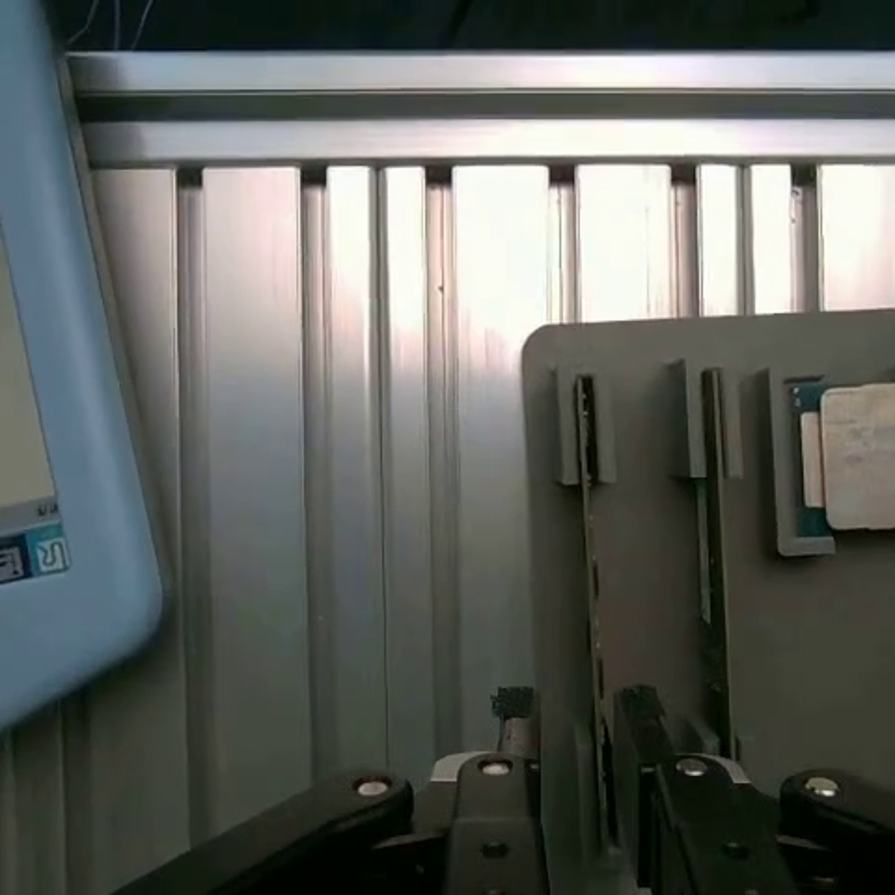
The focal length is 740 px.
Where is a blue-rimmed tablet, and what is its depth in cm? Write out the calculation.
Position in the image: (47, 560)
Endpoints: (50, 40), (50, 700)
Apparent size = 700 - 40 = 660 px
Actual size: about 18.7 cm
Distance = focal length * actual size / apparent size = 740 * 18.7 / 660 = 21.0 cm
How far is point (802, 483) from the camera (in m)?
0.220
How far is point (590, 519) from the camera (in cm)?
21.9
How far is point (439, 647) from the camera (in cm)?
23.5
